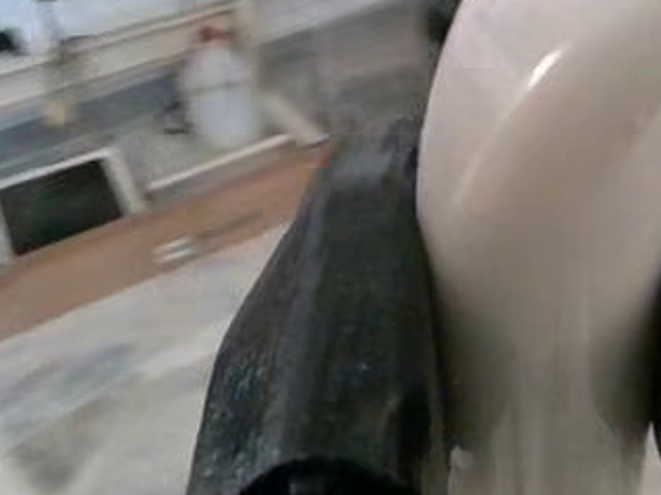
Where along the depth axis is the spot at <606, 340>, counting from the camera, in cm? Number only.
7
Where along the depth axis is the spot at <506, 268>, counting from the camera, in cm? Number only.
6
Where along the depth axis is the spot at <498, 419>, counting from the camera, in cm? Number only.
7
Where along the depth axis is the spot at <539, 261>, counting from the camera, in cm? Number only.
6
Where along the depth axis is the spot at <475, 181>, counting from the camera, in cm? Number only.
6
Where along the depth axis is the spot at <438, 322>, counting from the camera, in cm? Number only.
7
